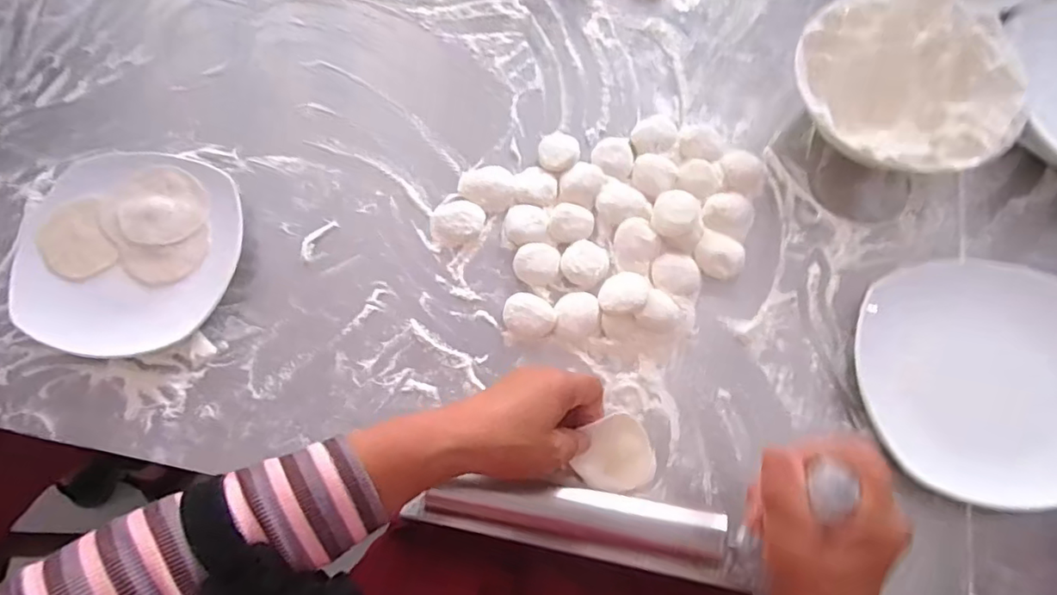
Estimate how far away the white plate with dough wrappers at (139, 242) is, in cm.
47.3
